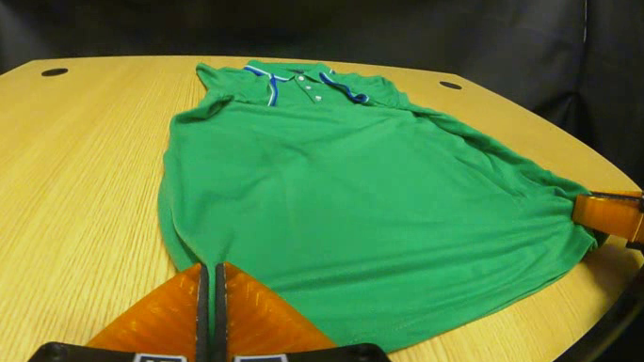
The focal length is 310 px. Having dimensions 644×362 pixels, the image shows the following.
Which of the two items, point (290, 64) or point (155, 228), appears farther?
point (290, 64)

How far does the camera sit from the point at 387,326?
0.15 m

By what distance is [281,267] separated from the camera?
170 millimetres

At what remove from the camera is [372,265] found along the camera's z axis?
0.19 m

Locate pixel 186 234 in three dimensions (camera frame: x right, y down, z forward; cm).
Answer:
(-7.6, 3.7, 16.0)

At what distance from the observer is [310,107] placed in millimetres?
351

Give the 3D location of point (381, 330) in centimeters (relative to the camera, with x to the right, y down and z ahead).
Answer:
(4.2, 9.4, 15.1)

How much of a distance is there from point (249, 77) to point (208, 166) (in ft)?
0.86

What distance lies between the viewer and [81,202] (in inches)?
6.49

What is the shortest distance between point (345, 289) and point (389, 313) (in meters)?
0.03

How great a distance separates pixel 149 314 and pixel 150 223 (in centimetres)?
10.3

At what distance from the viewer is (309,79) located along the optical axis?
17.97 inches

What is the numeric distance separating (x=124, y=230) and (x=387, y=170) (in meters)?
0.22

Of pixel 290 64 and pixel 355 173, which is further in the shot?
pixel 290 64

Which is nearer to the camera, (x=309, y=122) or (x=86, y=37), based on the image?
(x=309, y=122)

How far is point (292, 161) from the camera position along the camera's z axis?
252mm

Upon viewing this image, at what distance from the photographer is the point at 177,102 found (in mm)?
322

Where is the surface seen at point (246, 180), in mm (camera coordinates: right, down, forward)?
(-56, -1, 220)

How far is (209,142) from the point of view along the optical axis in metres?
0.25

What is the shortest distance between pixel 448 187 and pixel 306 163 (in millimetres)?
143

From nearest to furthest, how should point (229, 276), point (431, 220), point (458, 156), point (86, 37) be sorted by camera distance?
point (229, 276), point (431, 220), point (458, 156), point (86, 37)

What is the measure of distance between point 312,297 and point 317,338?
6.4 cm

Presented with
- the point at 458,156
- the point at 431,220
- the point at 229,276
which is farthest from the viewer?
the point at 458,156
